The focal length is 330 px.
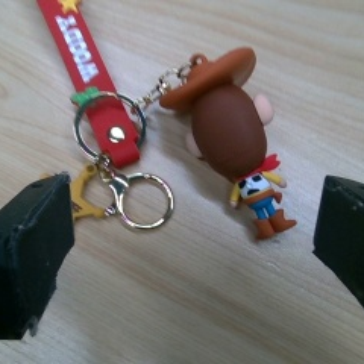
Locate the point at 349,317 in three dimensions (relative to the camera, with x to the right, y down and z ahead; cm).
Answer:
(6.3, 5.1, 12.7)

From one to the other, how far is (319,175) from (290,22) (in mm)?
83

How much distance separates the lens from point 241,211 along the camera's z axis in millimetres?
137

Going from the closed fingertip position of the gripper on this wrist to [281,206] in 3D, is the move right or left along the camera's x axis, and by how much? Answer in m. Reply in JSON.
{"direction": "right", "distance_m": 0.038}

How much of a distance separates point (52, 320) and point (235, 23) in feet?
0.519

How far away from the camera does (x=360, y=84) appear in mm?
161

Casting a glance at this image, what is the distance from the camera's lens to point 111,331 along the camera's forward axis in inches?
4.68

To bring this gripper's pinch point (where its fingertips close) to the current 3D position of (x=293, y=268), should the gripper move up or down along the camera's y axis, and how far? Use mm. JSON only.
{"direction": "down", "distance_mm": 28}

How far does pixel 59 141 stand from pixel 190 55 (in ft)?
0.243

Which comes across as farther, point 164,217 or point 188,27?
point 188,27

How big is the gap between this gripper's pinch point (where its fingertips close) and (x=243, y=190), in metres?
0.024

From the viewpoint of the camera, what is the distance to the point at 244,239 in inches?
5.25

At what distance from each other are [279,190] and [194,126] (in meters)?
0.046

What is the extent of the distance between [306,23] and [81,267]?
0.160 metres

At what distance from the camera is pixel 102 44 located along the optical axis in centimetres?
15.8

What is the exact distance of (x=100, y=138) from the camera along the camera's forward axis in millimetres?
136

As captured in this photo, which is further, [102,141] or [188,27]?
[188,27]

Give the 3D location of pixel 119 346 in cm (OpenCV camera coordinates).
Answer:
(-2.3, 5.9, 11.8)

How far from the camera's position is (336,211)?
8.8cm

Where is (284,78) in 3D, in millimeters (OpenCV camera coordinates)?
(48, -49, 159)

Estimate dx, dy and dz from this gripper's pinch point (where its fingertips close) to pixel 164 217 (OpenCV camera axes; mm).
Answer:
(-10, 8, 20)

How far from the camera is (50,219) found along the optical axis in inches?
3.10

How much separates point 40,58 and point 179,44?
0.220ft

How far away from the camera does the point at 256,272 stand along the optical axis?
0.426 feet

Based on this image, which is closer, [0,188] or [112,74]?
[0,188]
